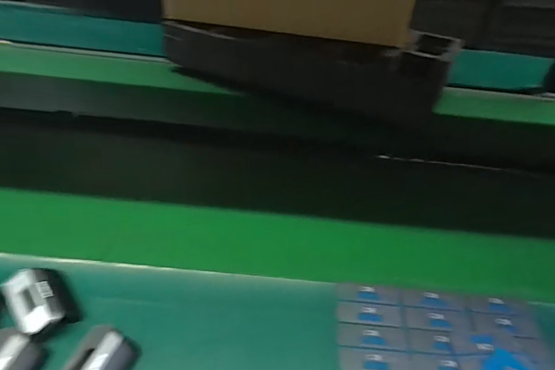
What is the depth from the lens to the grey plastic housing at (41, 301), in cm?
36.9
